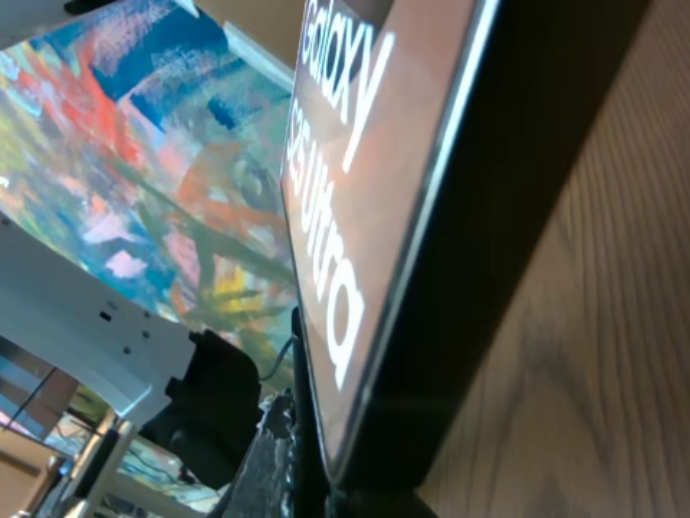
The spot at (167,295) or the spot at (282,474), farther from camera?
A) the spot at (282,474) B) the spot at (167,295)
Answer: B
Quick check: how far is the spot at (621,220) from the spot at (654,472)?
A) 157 mm B) 43 mm C) 82 mm D) 23 mm
Answer: A
Please report the distance between the lens and the spot at (209,228).
A) 1048 mm B) 1838 mm
Answer: A
Let me know the depth of the spot at (621,220).
A) 650 mm B) 2818 mm C) 1354 mm D) 312 mm
Answer: D
Distance between the spot at (167,295) and the spot at (209,228) please
A) 340 mm B) 203 mm
Answer: A
